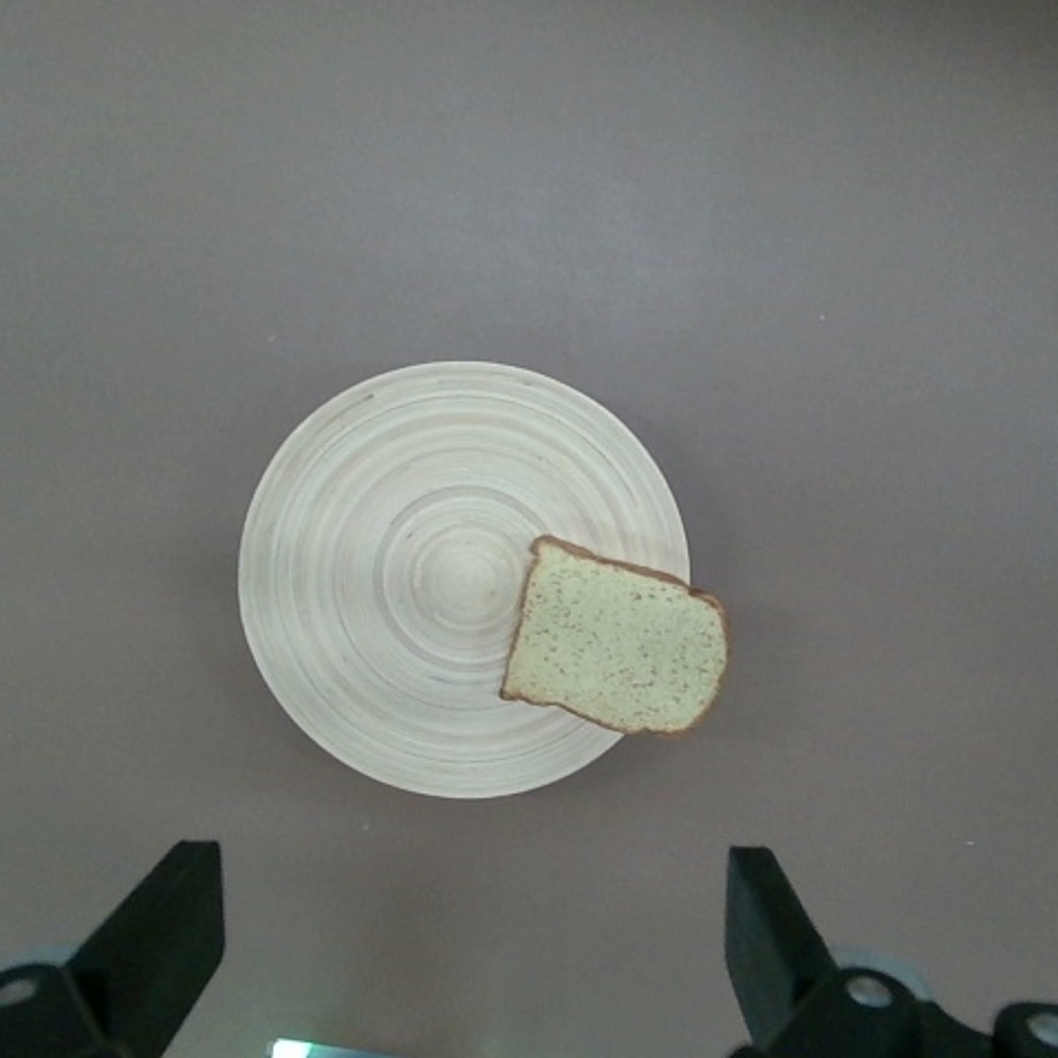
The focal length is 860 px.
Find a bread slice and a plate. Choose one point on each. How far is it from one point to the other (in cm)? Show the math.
Bread slice: pixel (618, 644), depth ≈ 56.4 cm
Plate: pixel (402, 505), depth ≈ 58.2 cm
Gap across the image ≈ 17.2 cm
Depth gap = 58.2 − 56.4 = 1.8 cm
Total distance = √(gap across the image² + depth gap²) = √(17.2² + 1.8²) = 17.3 cm
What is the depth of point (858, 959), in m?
0.663
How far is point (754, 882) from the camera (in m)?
0.134
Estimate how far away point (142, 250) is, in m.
0.560
